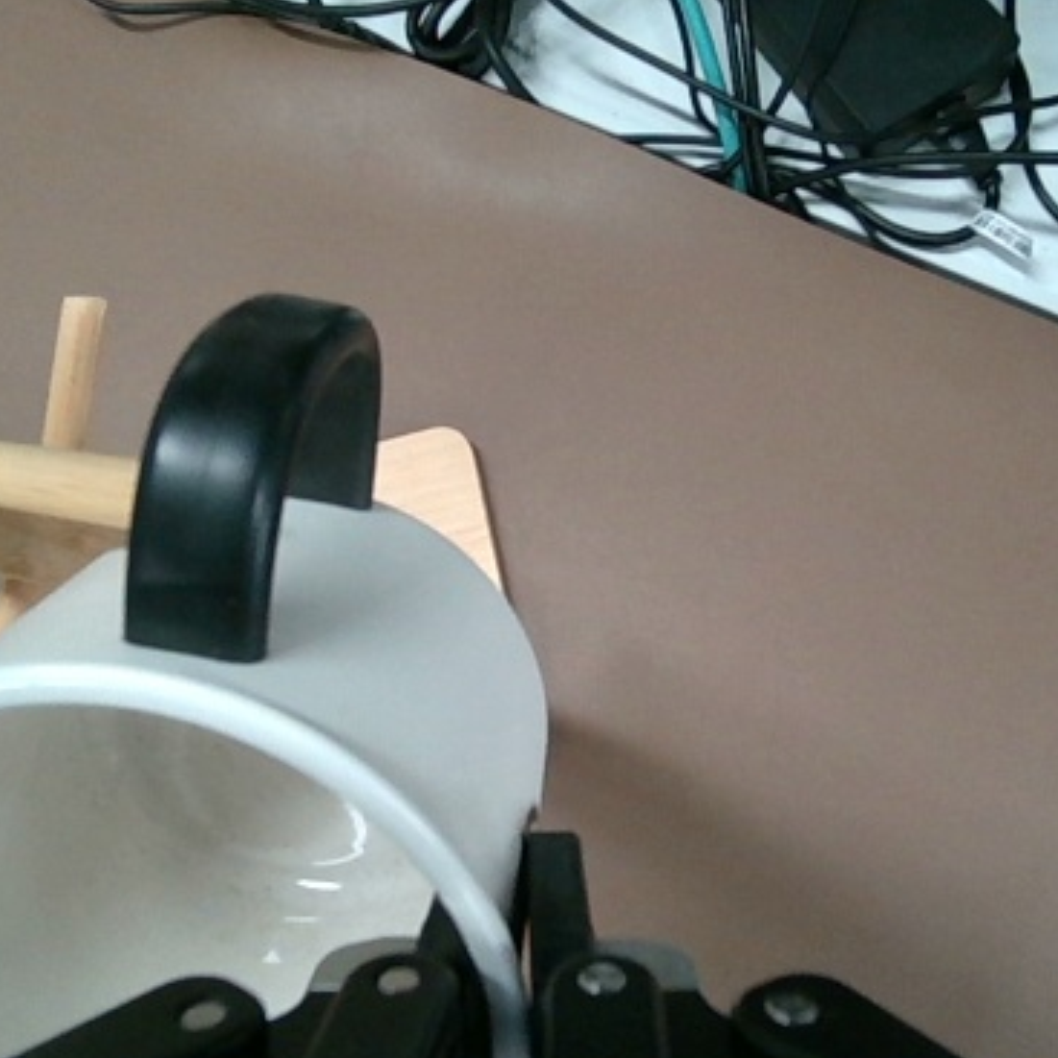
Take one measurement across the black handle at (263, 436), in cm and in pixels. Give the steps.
Real size ≈ 4.5 cm
Endpoints: (227, 657), (286, 299)
Apparent size = √((286 - 227)² + (657 - 299)²) = 363 px
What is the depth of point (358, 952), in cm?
13.1
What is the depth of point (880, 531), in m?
0.474
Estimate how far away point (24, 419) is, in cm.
52.0
